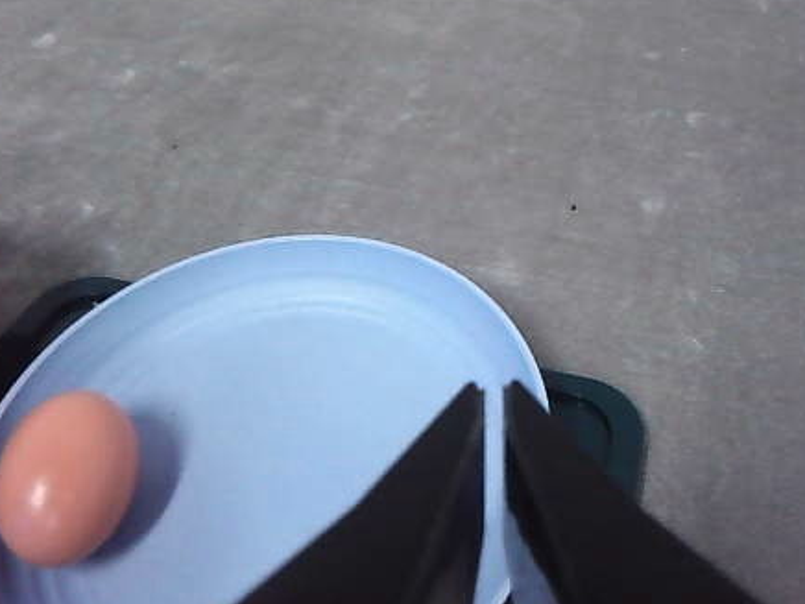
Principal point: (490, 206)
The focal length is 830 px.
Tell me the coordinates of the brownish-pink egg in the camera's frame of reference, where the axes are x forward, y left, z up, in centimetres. (26.5, 13.4, -8.5)
